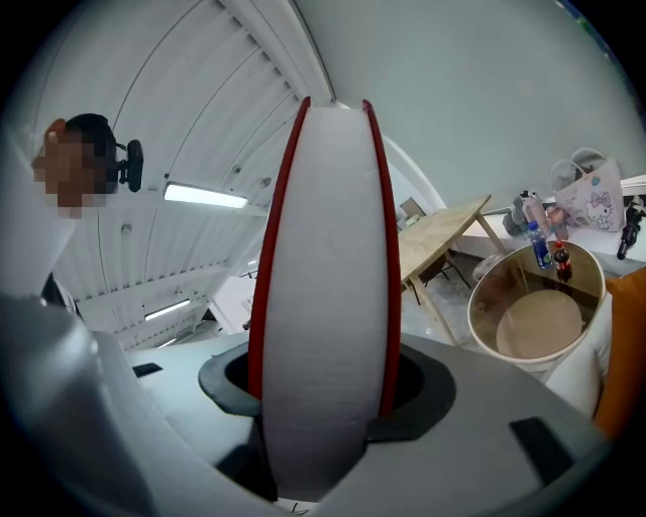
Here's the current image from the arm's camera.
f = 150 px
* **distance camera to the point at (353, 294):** 58 mm
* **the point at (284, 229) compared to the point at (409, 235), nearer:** The point at (284, 229)
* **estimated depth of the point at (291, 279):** 60 mm
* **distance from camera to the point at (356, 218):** 65 mm
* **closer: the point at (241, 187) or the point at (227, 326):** The point at (241, 187)
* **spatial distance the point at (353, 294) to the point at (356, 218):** 32 mm
